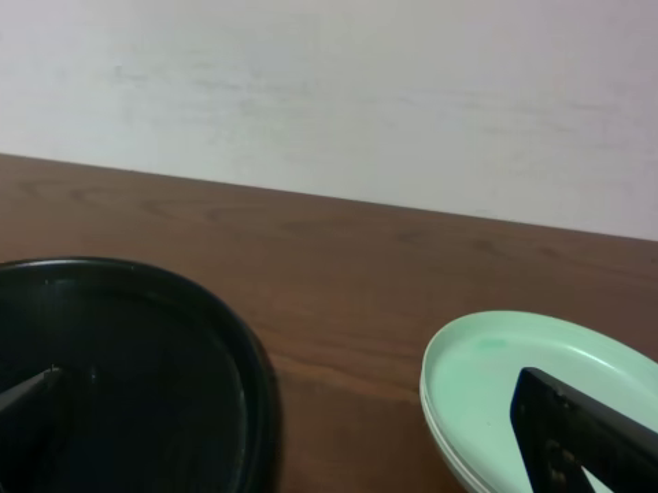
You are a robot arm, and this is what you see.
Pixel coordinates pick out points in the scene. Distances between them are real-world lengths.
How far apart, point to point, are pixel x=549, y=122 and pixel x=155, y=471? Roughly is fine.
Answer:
0.52m
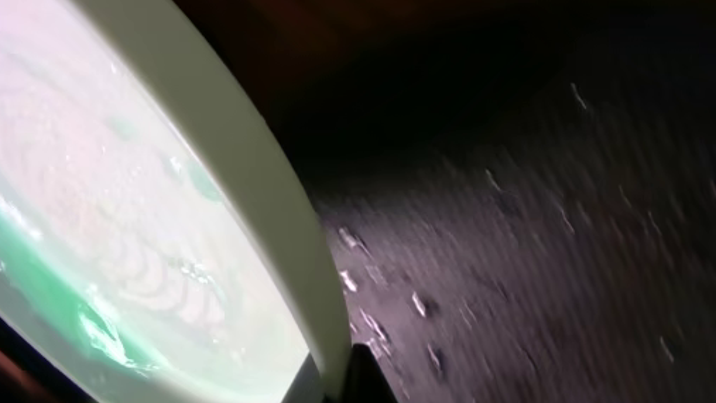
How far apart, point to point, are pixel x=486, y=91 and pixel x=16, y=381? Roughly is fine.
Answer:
0.45m
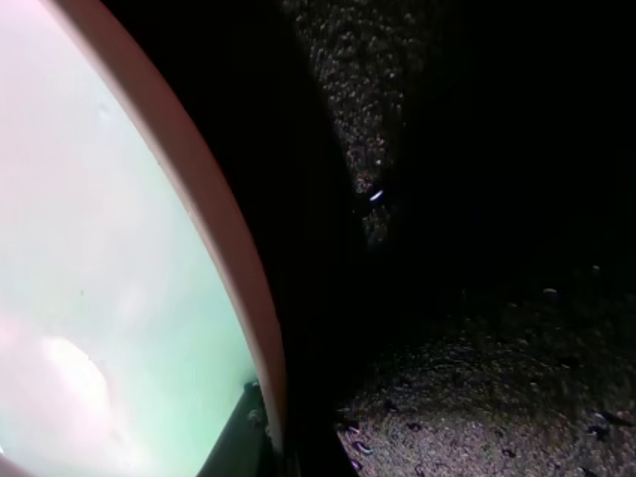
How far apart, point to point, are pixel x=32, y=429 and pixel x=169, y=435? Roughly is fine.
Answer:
0.06m
